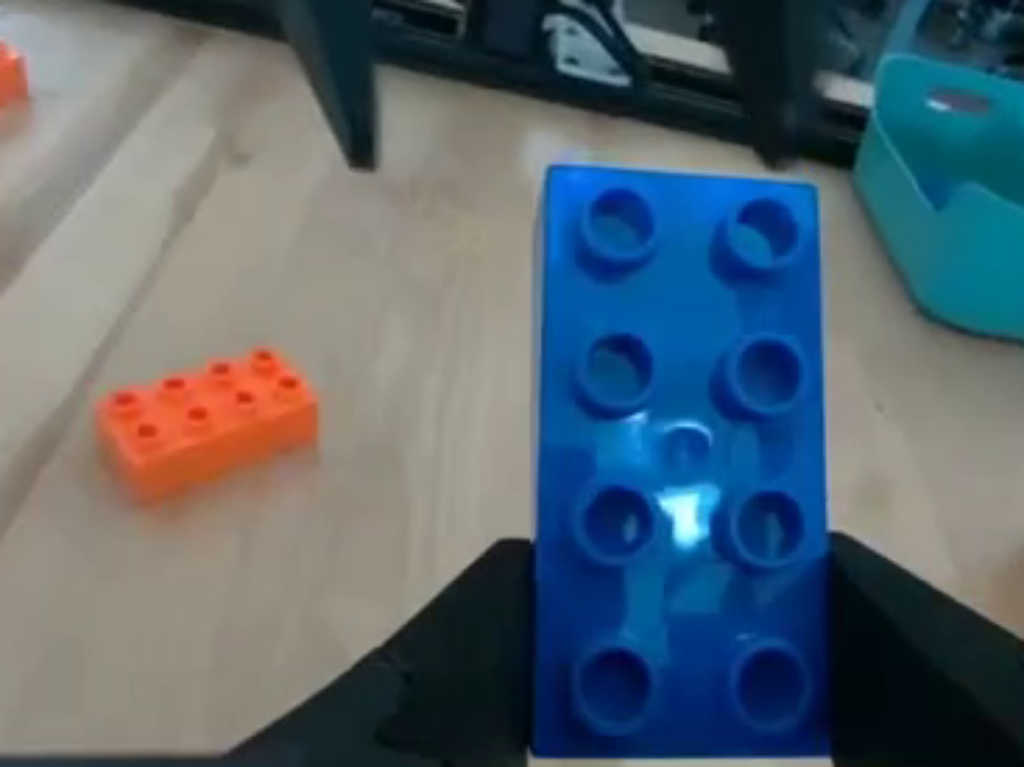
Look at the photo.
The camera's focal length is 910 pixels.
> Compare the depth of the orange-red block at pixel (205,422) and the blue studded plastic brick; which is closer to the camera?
The blue studded plastic brick is closest.
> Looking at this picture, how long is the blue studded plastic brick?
I'd say 0.065 metres.
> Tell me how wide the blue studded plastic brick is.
Probably around 0.031 metres.
